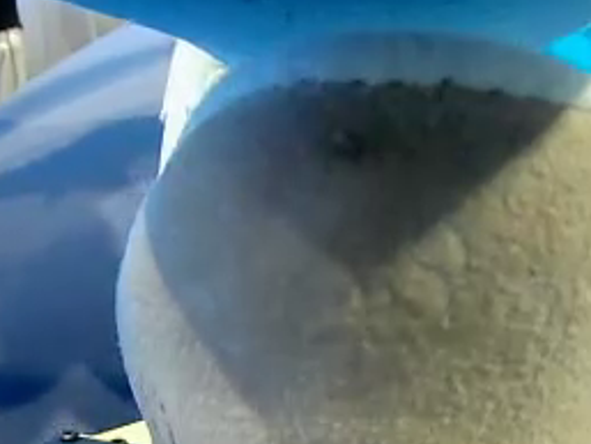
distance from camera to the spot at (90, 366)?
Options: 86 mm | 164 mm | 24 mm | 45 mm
164 mm
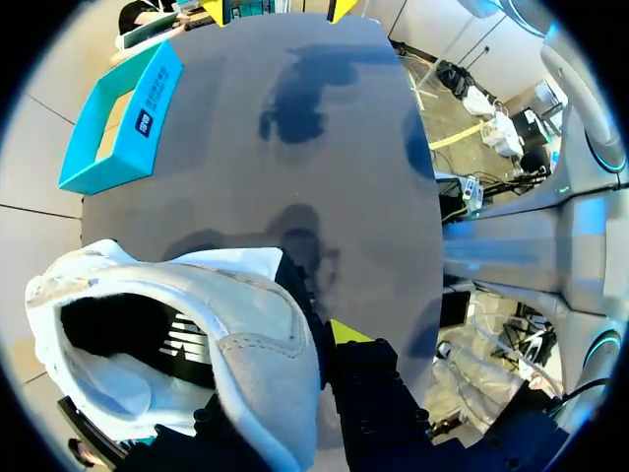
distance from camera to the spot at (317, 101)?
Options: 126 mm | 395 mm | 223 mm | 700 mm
395 mm
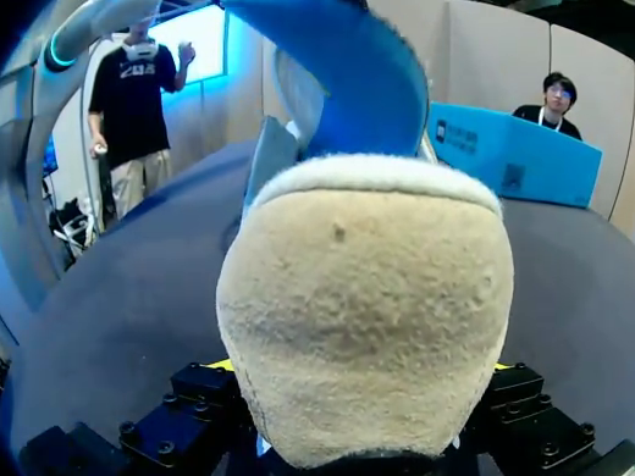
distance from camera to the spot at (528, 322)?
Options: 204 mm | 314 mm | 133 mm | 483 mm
133 mm
